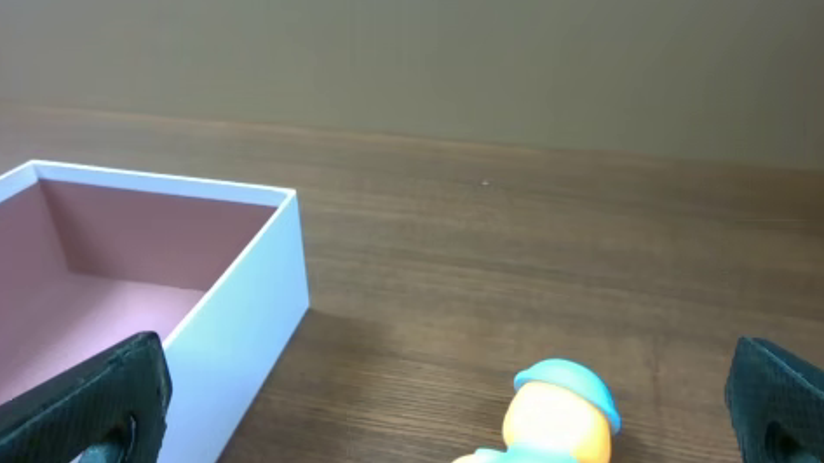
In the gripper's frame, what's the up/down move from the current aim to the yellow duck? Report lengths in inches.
It's 5.9 inches down.

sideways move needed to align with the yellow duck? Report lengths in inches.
Just about 1.9 inches to the right.

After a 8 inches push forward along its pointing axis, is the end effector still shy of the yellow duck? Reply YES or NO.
NO

